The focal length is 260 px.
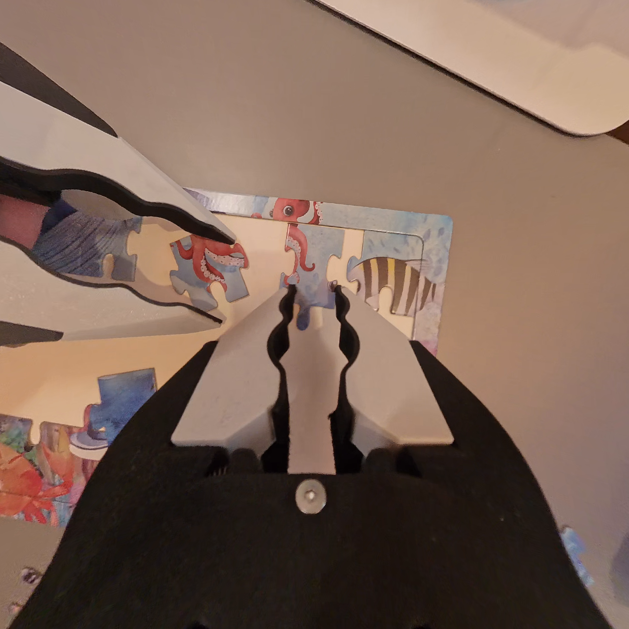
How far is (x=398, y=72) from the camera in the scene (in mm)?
155

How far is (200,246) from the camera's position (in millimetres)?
161

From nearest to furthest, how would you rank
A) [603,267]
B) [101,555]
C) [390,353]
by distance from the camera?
[101,555], [390,353], [603,267]

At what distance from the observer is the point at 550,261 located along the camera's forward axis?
0.150 m

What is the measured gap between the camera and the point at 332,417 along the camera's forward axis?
0.156 meters

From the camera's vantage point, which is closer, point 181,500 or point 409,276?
point 181,500

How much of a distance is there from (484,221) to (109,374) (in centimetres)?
24.3

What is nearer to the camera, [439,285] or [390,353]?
[390,353]

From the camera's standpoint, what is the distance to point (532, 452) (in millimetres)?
149

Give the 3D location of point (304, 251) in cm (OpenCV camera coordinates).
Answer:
(-0.6, -3.8, 15.8)

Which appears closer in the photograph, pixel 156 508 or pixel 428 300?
pixel 156 508

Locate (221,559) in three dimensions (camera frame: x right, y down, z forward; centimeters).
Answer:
(-1.5, 3.9, 4.2)

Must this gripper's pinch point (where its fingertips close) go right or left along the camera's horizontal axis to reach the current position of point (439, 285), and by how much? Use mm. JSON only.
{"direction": "right", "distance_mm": 72}

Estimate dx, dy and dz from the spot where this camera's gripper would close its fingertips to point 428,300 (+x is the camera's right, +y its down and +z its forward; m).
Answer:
(0.066, 0.007, 0.001)

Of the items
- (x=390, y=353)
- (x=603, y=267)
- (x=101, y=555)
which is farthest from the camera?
(x=603, y=267)

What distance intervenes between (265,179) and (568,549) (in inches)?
10.76

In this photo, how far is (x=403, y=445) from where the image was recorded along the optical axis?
6.2 cm

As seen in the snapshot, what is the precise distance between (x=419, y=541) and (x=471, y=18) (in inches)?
9.51

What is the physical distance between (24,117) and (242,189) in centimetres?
9.0

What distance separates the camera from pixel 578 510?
14.8 centimetres

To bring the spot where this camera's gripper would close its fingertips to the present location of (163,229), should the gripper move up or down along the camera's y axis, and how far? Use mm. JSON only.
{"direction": "up", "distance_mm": 37}

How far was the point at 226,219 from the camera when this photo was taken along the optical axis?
160 millimetres

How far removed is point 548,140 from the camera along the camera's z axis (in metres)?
0.150

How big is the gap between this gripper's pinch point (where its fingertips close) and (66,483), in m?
0.196

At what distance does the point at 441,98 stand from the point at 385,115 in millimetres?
34

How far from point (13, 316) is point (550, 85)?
270mm

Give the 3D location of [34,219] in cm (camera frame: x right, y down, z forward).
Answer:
(-13.3, -4.5, 12.5)
